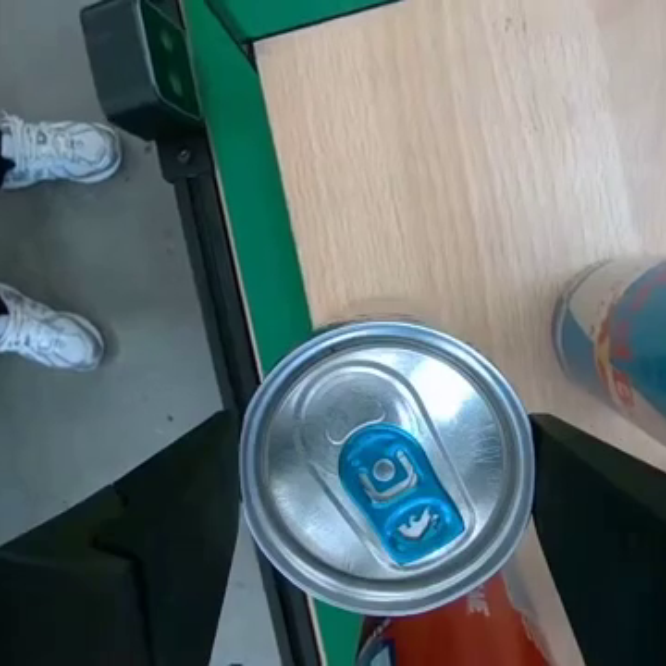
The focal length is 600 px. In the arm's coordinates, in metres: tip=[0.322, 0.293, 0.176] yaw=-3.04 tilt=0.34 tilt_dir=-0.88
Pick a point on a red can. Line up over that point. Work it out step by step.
Red can: at (389, 470)
Spot straight below the gripper: (384, 438)
Offset right in the picture ≈ 0.003 m
Offset up in the picture ≈ 0.001 m
Picture right, in the arm's axes = (cos(yaw), sin(yaw)) = (cos(-3.04), sin(-3.04)) = (-0.995, -0.101)
Picture up, in the arm's axes = (-sin(yaw), cos(yaw)) = (0.101, -0.995)
Move = offset right · picture right + offset up · picture up = 0.003 · (-0.995, -0.101) + 0.001 · (0.101, -0.995) = (-0.003, -0.001) m
Target = tip + move = (0.322, 0.293) + (-0.003, -0.001) = (0.319, 0.292) m
Length of the move = √((-0.003)² + (-0.001)²) = 0.003 m
Already lined up (within 0.02 m)? 0.003 < 0.02, so yes
